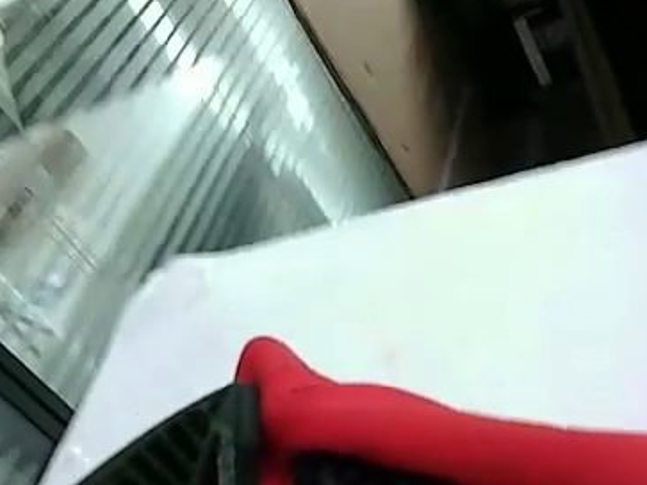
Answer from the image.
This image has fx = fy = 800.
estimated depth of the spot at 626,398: 0.43 m
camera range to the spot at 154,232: 1.11 m
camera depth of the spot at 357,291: 0.61 m
